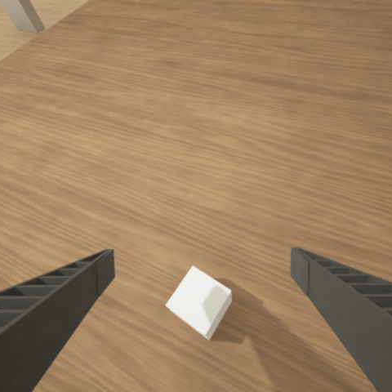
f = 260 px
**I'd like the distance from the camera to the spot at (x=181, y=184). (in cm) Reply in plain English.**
The camera is 29.0 cm from the spot at (x=181, y=184).

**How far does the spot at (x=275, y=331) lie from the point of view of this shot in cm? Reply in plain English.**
I'd estimate 19.9 cm.

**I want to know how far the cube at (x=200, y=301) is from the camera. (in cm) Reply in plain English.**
That's 18.5 cm.

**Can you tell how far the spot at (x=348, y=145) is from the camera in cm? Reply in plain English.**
I'd estimate 29.1 cm.

